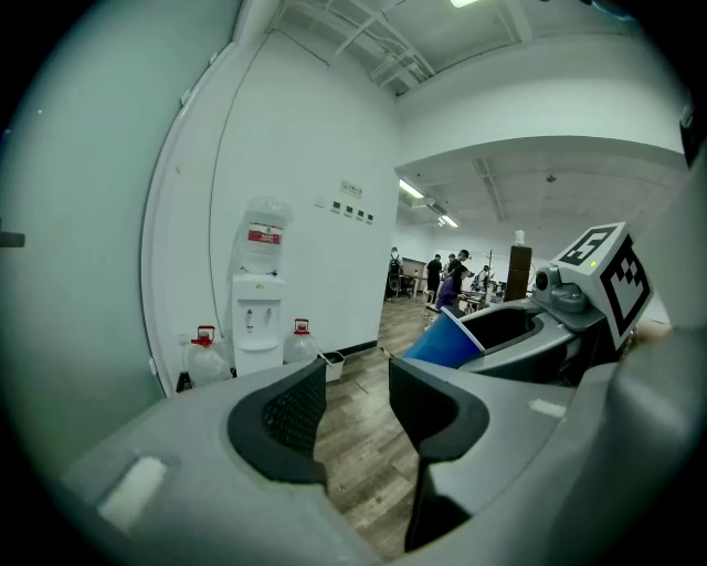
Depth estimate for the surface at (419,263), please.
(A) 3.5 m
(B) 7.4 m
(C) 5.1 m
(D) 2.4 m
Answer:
C
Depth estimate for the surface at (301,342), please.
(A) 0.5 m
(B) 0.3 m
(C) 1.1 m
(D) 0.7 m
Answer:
C
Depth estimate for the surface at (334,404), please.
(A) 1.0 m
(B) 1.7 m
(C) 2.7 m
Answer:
A
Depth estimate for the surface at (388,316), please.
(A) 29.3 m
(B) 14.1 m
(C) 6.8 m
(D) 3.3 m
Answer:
D
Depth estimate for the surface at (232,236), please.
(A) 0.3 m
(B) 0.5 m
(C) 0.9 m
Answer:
C
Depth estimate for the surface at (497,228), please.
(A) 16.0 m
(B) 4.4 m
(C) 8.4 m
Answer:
B
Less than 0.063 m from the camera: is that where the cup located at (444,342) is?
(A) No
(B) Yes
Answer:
A
